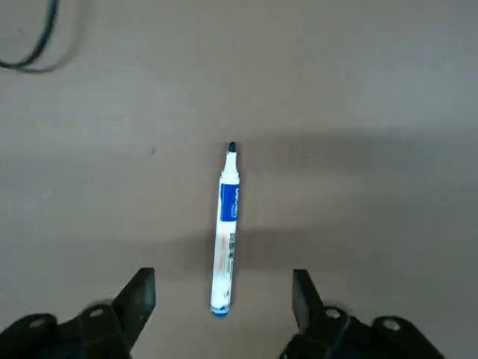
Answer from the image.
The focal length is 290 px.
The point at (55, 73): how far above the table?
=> Its height is 0 millimetres.
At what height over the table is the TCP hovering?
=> The drop is 73 millimetres.
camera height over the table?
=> It's 219 millimetres up.
